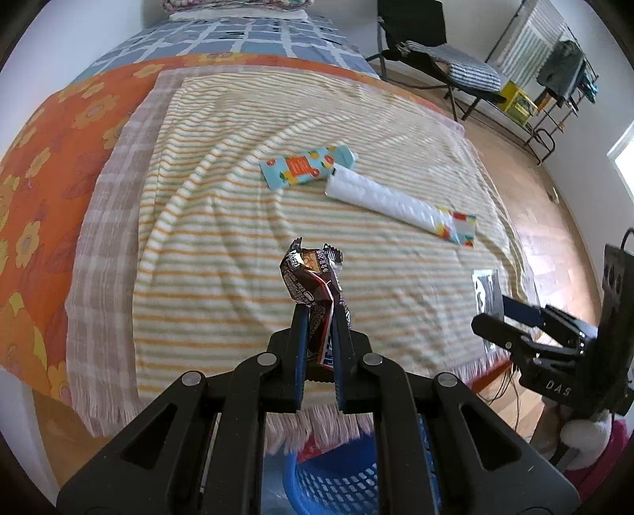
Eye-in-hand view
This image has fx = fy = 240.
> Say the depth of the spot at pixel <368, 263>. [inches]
8.6
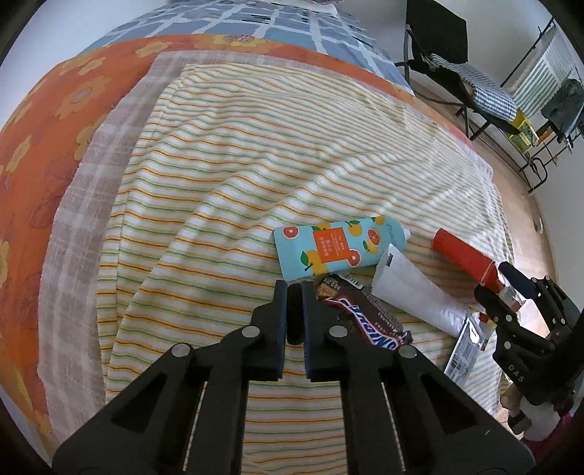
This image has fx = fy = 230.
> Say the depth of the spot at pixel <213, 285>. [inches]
5.0
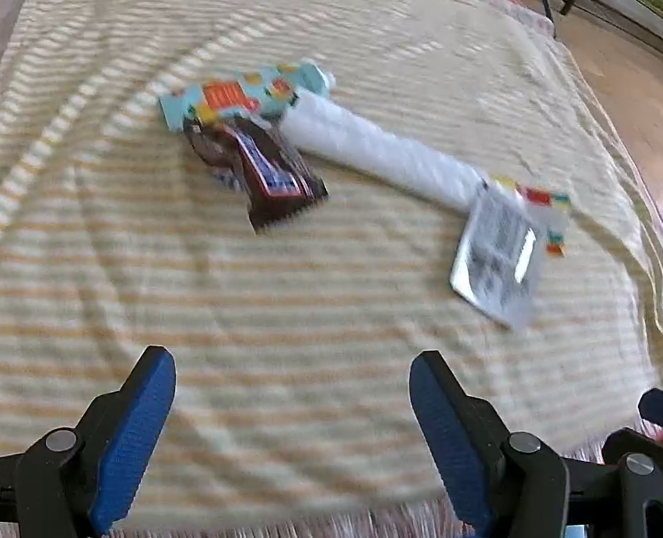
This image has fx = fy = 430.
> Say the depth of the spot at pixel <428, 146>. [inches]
10.7
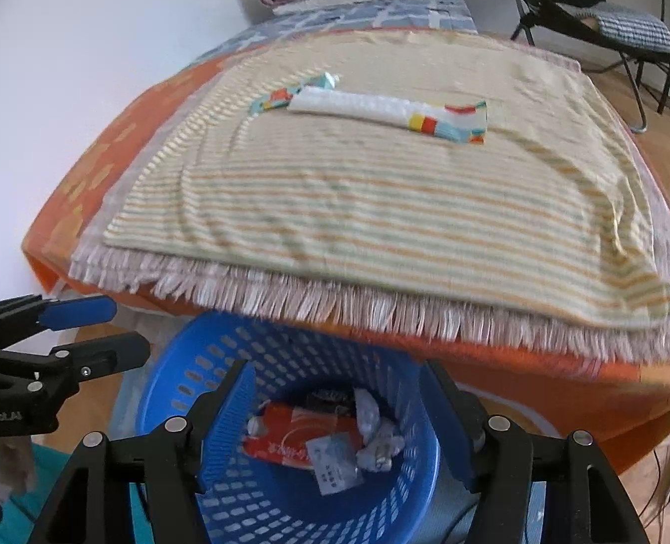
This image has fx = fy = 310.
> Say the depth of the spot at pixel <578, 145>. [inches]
7.9
